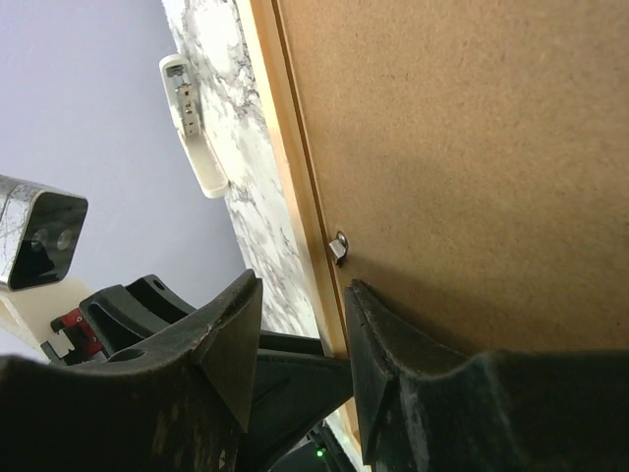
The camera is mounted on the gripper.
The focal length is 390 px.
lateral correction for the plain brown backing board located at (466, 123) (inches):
right: 1.3
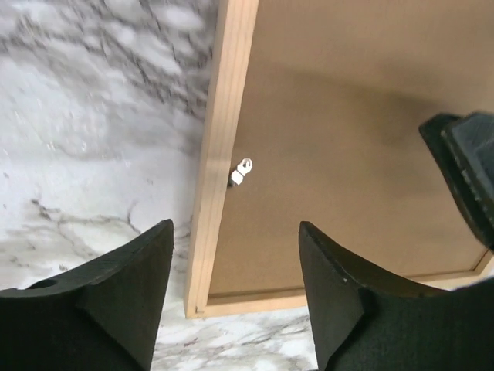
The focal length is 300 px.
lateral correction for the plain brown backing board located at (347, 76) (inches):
right: 2.6
